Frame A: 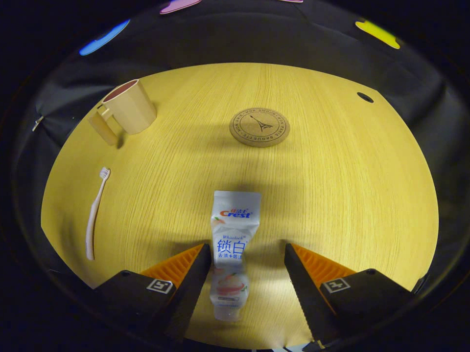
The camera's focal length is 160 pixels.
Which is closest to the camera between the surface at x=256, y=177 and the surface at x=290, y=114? surface at x=256, y=177
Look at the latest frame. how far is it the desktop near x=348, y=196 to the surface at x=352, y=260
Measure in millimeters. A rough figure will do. 96
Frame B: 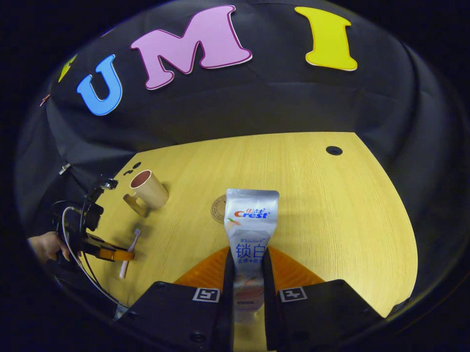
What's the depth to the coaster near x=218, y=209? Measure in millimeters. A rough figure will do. 367
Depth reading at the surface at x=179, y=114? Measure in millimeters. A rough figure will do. 534
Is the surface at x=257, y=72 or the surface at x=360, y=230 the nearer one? surface at x=360, y=230
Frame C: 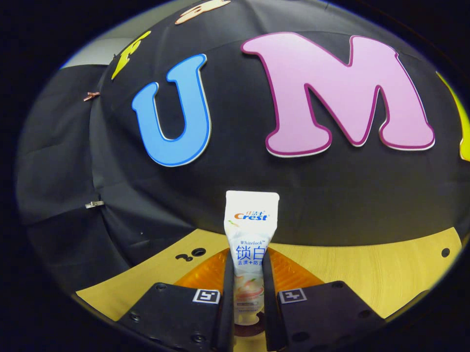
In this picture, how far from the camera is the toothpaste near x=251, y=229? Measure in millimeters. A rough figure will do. 118
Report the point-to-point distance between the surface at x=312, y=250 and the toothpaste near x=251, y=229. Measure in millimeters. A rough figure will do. 390
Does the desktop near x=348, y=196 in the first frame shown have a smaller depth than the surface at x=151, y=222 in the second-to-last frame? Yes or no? Yes
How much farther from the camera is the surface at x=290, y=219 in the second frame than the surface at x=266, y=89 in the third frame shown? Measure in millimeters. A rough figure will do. 55
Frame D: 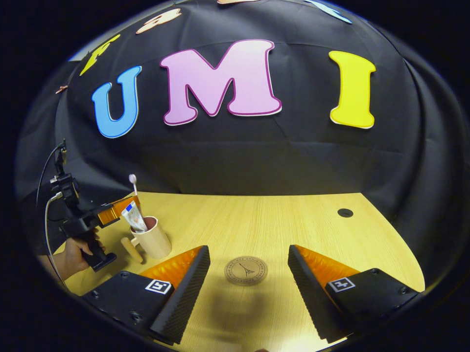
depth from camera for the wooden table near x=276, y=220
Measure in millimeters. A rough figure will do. 441
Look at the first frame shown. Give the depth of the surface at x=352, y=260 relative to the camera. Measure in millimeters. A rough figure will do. 124
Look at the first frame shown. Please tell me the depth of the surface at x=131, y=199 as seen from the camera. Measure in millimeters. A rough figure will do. 186
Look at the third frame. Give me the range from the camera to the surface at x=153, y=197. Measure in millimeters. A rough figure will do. 598
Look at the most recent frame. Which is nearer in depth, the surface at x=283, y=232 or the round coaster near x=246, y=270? round coaster near x=246, y=270
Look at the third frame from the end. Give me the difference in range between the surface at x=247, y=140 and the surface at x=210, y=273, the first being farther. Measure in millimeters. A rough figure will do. 510
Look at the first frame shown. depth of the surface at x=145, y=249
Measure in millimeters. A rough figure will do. 153
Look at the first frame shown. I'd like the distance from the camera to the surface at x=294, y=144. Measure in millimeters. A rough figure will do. 212
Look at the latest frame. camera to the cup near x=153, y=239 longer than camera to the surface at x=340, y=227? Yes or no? No
